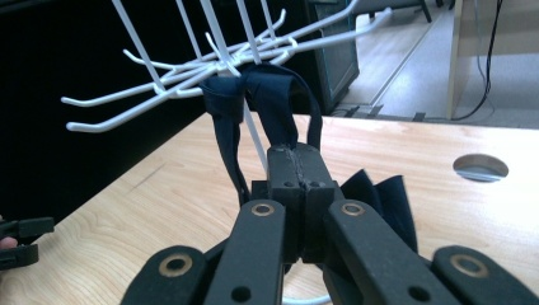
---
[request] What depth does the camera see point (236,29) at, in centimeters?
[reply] The depth is 135.4 cm.
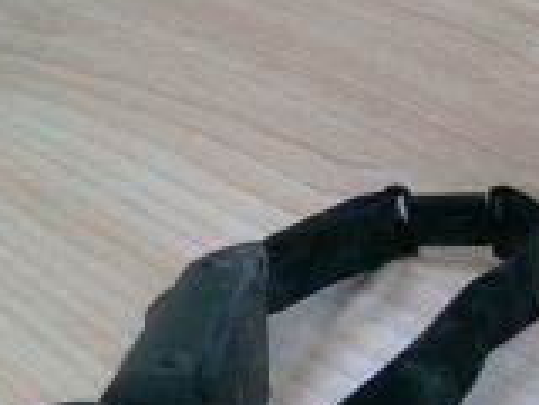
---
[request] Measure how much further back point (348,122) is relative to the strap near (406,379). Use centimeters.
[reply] Point (348,122) is farther by 7.8 cm.
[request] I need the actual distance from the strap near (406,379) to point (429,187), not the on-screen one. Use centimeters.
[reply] Looks like 6.3 cm.
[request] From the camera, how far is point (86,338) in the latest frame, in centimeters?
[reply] That's 17.2 cm.
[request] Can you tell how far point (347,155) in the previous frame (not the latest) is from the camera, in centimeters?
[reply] 39.1 cm or so.
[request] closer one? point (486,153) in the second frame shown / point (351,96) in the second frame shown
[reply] Pretty sure it's point (486,153) in the second frame shown.
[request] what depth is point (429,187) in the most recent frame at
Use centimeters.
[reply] Around 16.8 cm.
